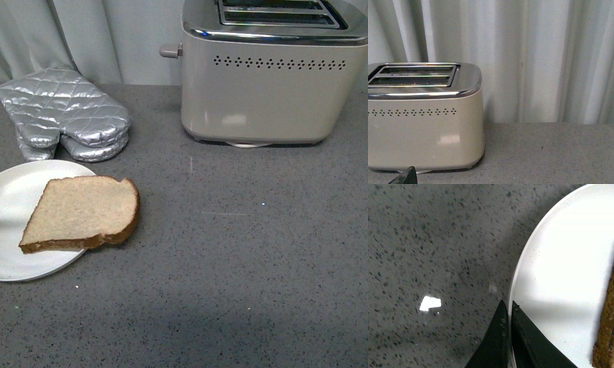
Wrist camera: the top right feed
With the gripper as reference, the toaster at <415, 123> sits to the left.
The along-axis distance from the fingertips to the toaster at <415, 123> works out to 12 in.
